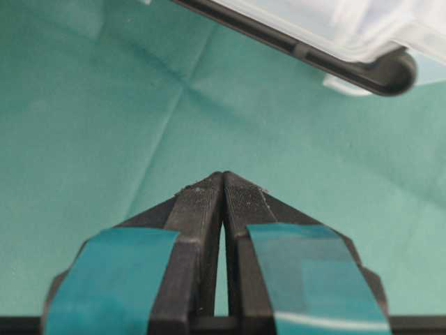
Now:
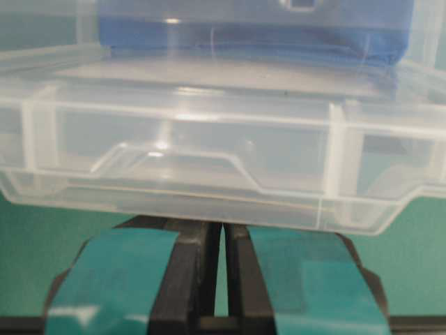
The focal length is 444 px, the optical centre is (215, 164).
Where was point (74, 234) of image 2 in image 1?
[21, 118]
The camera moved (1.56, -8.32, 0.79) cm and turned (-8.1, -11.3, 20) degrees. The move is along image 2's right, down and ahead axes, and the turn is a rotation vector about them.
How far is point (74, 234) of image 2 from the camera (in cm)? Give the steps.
Match in image 1: (21, 118)
Lens distortion: small
Without the rotation = (21, 118) rotated by (8.1, 11.3, -20) degrees = (101, 111)
Shift in y = 111 − 234 = -123 px
Pixels from centre = 111 − 164 = -53 px
Depth = (focal length × move down − pixels from centre × move ahead) ÷ shift = (444 × (-8.32) − (-53) × 0.79) ÷ (-123) = (-3694.08 − (-41.87)) ÷ (-123) = -3652.21 ÷ (-123) = 29.7 cm
